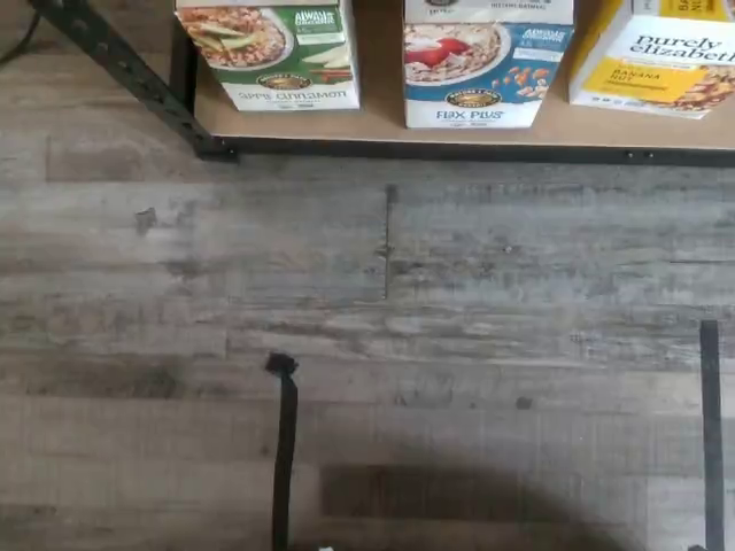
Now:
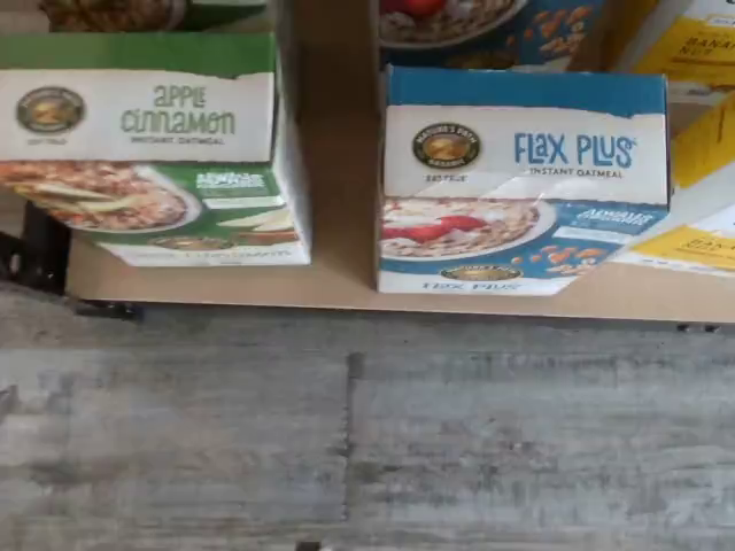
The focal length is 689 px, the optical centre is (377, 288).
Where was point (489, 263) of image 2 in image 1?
[478, 87]
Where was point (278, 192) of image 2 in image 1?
[341, 29]
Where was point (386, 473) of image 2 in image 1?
[414, 268]
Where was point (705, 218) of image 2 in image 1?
[612, 44]
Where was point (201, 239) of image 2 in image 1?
[289, 76]
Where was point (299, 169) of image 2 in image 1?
[353, 27]
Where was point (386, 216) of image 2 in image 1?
[406, 39]
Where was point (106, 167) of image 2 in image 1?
[244, 9]
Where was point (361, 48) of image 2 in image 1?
out of view
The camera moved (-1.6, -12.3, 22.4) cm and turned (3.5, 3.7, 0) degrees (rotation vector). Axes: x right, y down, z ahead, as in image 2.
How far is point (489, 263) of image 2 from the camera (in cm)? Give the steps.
Match in image 1: (478, 87)
Lens distortion: small
Corrected for the turn = (478, 87) rotated by (-3.5, -3.7, 0) degrees = (432, 133)
Shift in y = 133 - 263 = -130 px
Pixels from centre = 133 - 288 = -155 px
Depth = (focal length * move down - pixels from centre * move ahead) / shift = (689 * (-12.3) - (-155) * 22.4) / (-130) = (-8474.7 - (-3472)) / (-130) = -5002.7 / (-130) = 38.5 cm
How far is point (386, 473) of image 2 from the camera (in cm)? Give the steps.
Match in image 1: (414, 268)
Lens distortion: small
Corrected for the turn = (414, 268) rotated by (-3.5, -3.7, 0) degrees = (369, 310)
Shift in y = 310 - 473 = -163 px
Pixels from centre = 310 - 288 = 22 px
Depth = (focal length * move down - pixels from centre * move ahead) / shift = (689 * (-12.3) - 22 * 22.4) / (-163) = (-8474.7 - 492.8) / (-163) = -8967.5 / (-163) = 55.0 cm
